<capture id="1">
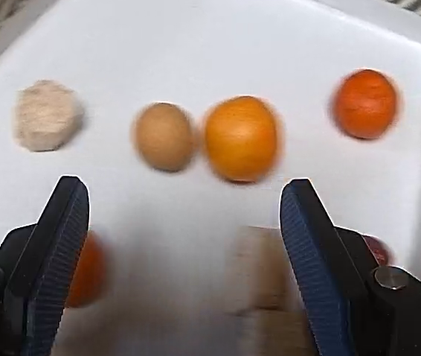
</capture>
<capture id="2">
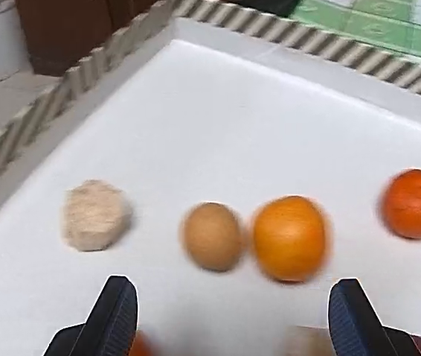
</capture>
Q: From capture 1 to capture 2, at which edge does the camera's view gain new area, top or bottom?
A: top
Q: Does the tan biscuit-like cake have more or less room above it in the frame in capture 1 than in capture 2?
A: less
